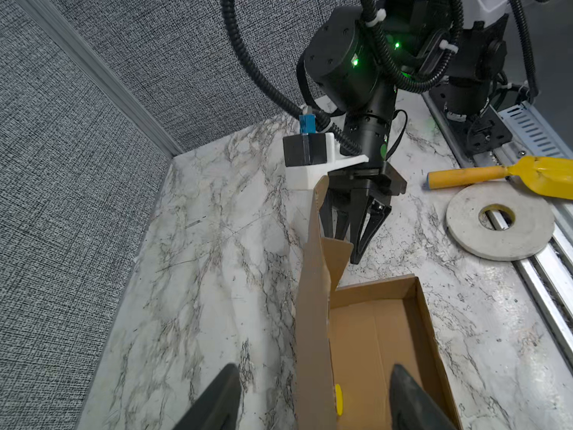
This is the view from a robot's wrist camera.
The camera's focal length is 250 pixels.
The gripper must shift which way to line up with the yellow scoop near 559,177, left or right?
right
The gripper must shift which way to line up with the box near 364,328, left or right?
right
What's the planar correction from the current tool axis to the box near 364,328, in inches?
right 3 inches; down 7 inches
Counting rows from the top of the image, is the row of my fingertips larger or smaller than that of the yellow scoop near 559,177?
larger
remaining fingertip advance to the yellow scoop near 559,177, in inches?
10 inches
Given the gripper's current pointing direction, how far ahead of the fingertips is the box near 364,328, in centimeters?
19 centimeters
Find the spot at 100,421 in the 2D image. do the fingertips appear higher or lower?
higher
